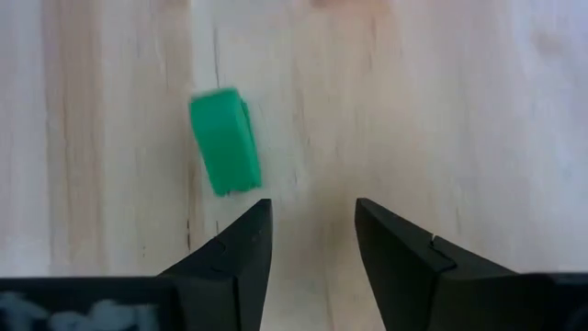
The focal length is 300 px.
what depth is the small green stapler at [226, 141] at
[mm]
108 millimeters
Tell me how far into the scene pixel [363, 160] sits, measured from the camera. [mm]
119 millimeters
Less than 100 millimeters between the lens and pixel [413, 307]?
yes
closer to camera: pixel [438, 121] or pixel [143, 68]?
pixel [438, 121]
